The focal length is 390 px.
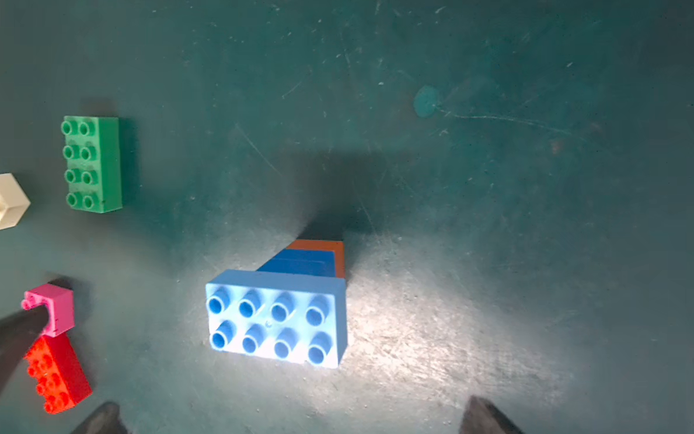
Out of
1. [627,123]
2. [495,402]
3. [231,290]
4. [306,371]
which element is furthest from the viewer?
[306,371]

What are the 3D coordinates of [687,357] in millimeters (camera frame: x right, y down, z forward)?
(158, 61, 218)

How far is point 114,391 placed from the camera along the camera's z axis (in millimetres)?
314

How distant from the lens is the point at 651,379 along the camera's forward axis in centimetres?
22.3

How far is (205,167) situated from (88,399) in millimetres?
238

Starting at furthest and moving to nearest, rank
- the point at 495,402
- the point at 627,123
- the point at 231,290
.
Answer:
the point at 495,402 > the point at 627,123 > the point at 231,290

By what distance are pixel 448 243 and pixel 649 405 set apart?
0.387ft

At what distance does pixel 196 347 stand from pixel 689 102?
1.017ft

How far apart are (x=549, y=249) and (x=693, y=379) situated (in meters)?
0.083

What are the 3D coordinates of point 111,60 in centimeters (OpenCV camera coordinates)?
(-17.4, -10.8, 26.2)

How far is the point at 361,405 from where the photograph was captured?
0.262 m

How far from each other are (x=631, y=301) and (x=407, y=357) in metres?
0.113

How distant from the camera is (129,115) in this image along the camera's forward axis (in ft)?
0.872

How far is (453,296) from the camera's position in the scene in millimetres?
236

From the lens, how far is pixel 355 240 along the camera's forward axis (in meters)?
0.243

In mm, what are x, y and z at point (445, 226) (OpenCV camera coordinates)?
(52, 5, 230)

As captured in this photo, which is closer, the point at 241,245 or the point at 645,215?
the point at 645,215

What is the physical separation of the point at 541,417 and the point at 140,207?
0.284 meters

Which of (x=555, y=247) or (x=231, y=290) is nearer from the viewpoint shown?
(x=231, y=290)

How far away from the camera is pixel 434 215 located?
0.756 feet

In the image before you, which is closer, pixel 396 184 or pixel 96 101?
pixel 396 184

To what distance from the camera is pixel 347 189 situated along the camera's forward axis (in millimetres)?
239

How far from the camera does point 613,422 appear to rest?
230 millimetres
